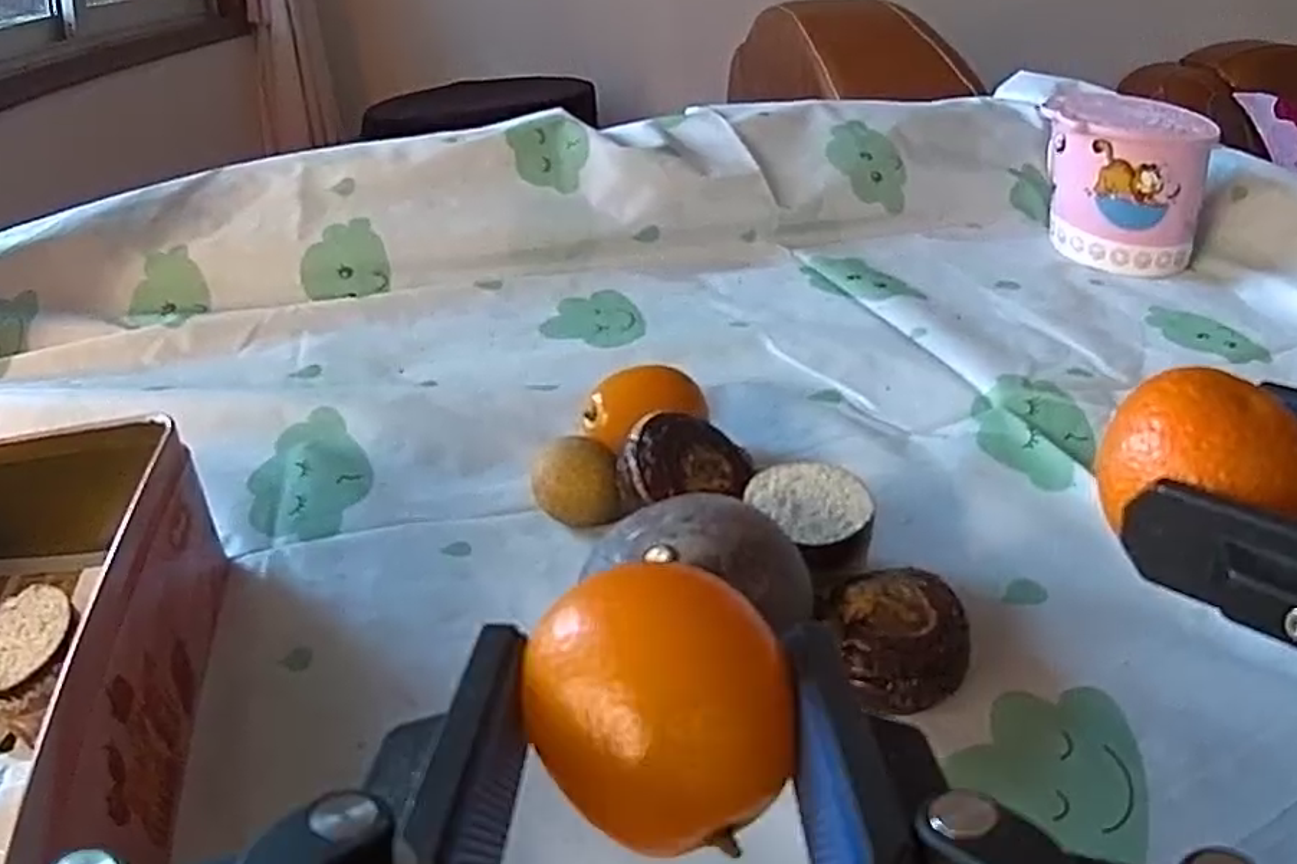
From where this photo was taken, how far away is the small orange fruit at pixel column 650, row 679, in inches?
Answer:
3.9
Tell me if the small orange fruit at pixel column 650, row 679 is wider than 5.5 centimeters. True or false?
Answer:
False
